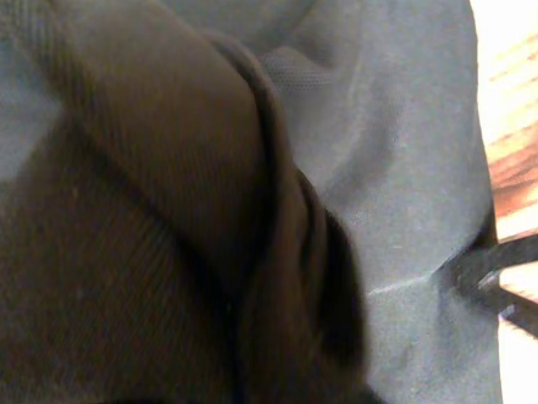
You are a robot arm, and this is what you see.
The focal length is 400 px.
[request] Would a 0.14 m advance of the TCP along its approach vector fall short of the cloth @ (360, 40)? True or false?
[reply] False
[request] Give the horizontal offset in the image from the fingertips to the cloth @ (360, 40). [meters]
[reply] 0.038 m right
[request] As viewed from the wrist camera, by how much is the cloth @ (360, 40) above or below the gripper's line? [meters]
[reply] 0.059 m up
